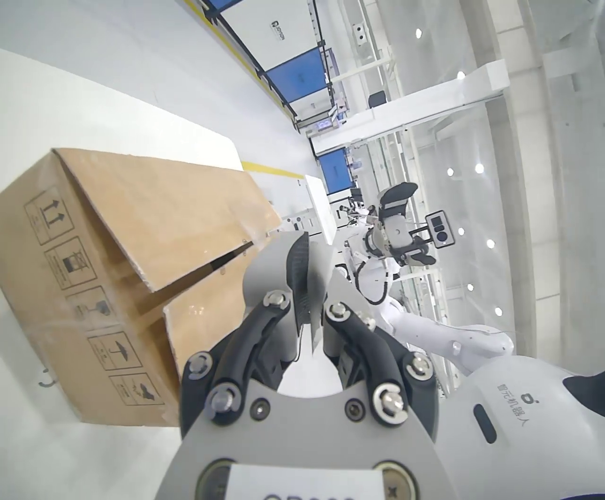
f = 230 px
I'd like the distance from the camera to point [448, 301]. 572.6 cm
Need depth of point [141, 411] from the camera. 18.7 cm
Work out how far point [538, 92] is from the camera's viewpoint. 291.0 cm
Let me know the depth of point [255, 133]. 262.0 cm
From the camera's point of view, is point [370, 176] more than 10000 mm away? nope
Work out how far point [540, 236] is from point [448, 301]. 276.5 cm
